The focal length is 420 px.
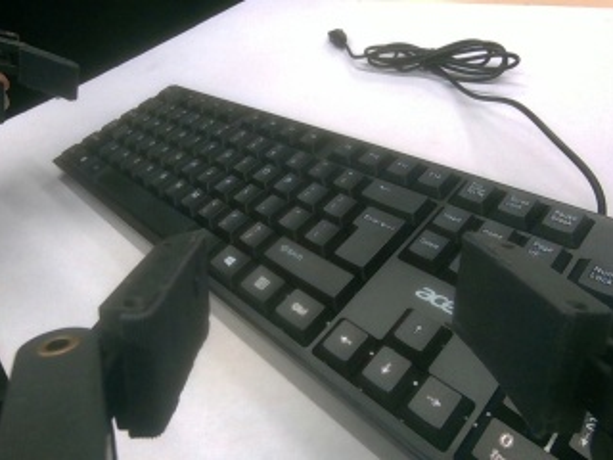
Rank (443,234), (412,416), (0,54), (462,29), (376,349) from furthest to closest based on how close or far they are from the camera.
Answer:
(462,29)
(0,54)
(443,234)
(376,349)
(412,416)

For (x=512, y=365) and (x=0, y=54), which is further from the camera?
(x=0, y=54)

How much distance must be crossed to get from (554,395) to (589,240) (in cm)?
12.3

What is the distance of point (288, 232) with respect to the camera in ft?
0.686

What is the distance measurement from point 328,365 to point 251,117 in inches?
7.68

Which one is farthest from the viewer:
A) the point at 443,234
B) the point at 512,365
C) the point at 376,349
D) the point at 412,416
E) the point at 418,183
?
the point at 418,183

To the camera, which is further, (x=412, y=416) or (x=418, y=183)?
(x=418, y=183)

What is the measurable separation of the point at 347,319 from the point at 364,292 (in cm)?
1.4

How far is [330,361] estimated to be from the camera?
15.7 centimetres

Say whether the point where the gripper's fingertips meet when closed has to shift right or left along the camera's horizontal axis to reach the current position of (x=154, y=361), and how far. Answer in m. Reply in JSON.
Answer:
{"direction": "left", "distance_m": 0.030}

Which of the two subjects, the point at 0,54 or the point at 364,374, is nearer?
the point at 364,374

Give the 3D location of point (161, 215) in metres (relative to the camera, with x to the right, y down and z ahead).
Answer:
(-0.085, -0.008, 0.241)

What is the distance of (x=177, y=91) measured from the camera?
0.367m

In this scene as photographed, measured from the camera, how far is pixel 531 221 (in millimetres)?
182

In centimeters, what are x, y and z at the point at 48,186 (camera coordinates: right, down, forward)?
(-20.8, -3.5, 32.6)

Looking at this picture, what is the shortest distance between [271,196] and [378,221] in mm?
63

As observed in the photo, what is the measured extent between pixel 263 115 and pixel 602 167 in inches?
8.11

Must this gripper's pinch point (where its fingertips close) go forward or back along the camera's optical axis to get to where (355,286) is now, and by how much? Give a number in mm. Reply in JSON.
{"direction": "forward", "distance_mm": 66}

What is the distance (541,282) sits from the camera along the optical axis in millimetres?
76

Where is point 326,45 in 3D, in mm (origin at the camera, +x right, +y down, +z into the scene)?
(20, -188, 423)

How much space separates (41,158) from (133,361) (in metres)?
0.377

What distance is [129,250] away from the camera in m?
0.252

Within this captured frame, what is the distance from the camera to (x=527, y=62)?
0.320 meters

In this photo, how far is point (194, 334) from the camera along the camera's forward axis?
3.40 inches

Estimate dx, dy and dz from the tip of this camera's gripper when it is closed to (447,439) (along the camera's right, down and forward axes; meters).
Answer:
(0.038, 0.057, 0.018)

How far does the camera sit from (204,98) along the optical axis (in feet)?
1.093

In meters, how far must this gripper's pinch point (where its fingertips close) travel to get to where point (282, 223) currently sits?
0.101
